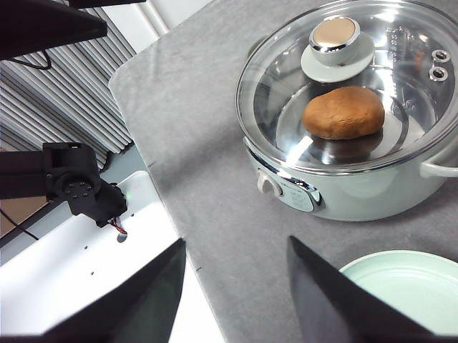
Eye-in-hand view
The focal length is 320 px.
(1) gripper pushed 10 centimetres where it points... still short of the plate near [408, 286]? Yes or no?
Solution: yes
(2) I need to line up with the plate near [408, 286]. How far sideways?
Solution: Estimate: 7.2 inches right.
